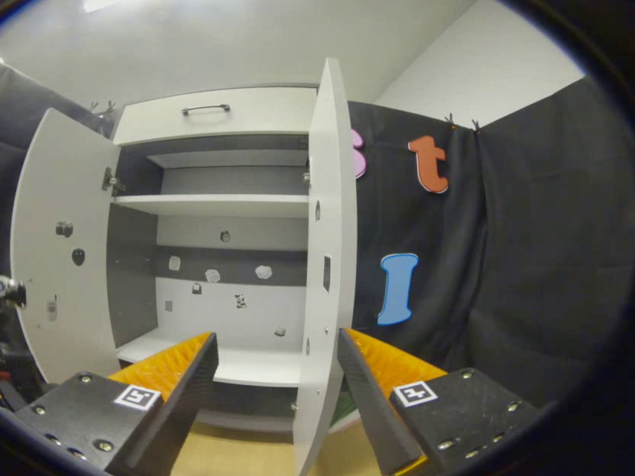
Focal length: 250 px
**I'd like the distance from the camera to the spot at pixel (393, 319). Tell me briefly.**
About 87.2 centimeters.

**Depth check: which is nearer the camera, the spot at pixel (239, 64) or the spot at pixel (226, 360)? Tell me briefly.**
The spot at pixel (226, 360), by the look of it.

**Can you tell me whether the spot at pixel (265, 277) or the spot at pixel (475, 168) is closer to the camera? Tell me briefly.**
The spot at pixel (265, 277) sits closer.

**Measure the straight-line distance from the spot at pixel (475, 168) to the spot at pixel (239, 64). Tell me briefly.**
About 177.1 centimeters apart.

